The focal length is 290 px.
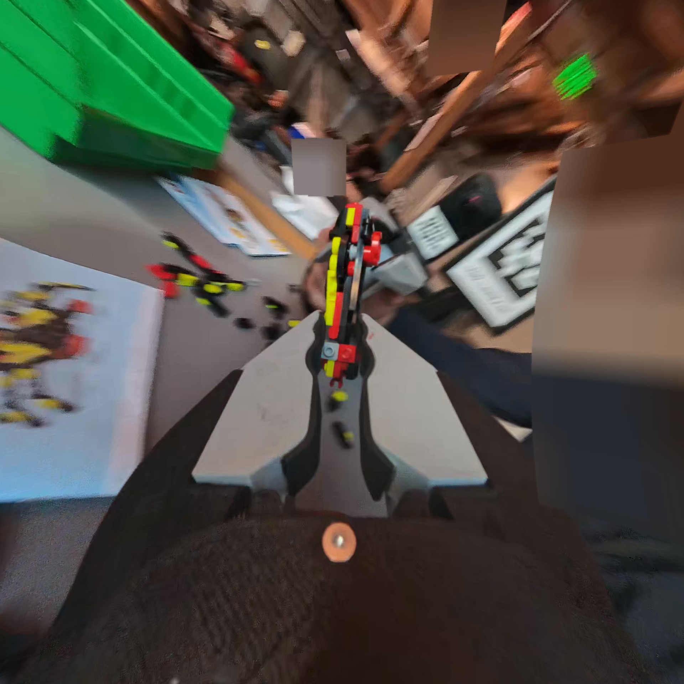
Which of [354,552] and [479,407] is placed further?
[479,407]

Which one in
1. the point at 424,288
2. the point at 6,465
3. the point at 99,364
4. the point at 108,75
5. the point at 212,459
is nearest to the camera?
the point at 212,459

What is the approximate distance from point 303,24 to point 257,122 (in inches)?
253.12

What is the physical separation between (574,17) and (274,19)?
177.68 inches

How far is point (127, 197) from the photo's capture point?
25.4cm

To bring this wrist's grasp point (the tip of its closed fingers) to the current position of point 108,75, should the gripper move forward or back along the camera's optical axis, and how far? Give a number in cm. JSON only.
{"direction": "forward", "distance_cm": 18.2}

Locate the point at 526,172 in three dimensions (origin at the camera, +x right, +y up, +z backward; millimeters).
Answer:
(2995, 2753, -4654)

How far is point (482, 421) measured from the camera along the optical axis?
0.252ft

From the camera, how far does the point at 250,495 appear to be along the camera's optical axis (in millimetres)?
62

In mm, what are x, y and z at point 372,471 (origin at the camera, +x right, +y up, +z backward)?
(8, -33, -74)

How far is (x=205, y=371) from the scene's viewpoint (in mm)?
184

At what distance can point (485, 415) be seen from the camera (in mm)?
79

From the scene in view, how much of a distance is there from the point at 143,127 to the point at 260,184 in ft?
0.92

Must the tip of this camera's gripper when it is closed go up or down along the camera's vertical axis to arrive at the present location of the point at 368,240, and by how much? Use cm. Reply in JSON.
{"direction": "up", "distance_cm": 3.2}

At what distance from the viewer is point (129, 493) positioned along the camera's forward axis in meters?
0.06

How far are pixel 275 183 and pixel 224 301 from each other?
1.480 feet

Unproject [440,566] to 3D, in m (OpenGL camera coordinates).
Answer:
(0.016, -0.037, -0.047)

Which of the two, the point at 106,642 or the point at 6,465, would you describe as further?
the point at 6,465

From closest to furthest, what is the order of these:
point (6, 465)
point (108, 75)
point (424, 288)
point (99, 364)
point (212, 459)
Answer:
point (212, 459)
point (6, 465)
point (99, 364)
point (424, 288)
point (108, 75)

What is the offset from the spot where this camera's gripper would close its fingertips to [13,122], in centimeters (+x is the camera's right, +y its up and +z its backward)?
(-23.0, 13.9, -4.9)

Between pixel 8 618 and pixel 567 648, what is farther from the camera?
pixel 8 618

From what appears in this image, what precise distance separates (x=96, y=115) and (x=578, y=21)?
14.608ft

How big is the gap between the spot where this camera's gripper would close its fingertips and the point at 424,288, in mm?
108

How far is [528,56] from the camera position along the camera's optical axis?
3612mm

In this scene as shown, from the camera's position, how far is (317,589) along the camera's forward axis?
0.146 ft

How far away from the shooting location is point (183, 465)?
0.07 meters

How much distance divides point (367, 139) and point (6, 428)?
5508 mm
